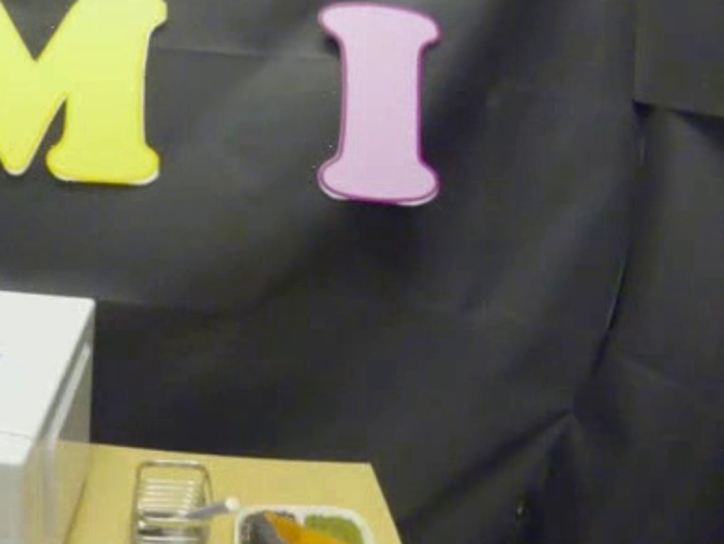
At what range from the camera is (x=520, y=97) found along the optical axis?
33.44 inches

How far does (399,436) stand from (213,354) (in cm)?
33.9

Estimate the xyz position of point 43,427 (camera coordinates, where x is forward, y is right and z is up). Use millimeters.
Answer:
(348, -208, -122)

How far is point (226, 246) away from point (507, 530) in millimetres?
839

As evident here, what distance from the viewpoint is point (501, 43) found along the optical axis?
0.824m

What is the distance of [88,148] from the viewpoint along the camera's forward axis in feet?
2.309

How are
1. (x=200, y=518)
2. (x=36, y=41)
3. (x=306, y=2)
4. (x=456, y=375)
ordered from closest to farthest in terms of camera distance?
(x=200, y=518) → (x=36, y=41) → (x=306, y=2) → (x=456, y=375)

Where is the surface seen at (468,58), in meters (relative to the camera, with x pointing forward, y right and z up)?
(0.811, 0.183, 0.333)

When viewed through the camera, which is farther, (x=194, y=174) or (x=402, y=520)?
(x=402, y=520)

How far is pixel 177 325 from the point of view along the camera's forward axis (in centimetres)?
77.6

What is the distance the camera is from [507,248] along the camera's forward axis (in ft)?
2.912

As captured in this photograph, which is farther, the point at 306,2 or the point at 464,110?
the point at 464,110

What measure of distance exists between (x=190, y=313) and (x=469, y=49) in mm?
589

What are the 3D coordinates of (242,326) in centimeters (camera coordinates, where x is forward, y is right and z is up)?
(80.3, -16.3, -8.5)

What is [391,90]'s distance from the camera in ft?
2.588

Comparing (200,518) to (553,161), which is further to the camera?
(553,161)

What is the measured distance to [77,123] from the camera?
69.4 cm

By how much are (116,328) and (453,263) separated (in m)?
0.492

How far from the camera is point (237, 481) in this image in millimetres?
694

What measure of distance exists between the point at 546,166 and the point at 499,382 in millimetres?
374

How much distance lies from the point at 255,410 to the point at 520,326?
0.438m

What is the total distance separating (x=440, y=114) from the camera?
0.816 metres

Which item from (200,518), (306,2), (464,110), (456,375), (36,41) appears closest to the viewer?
(200,518)
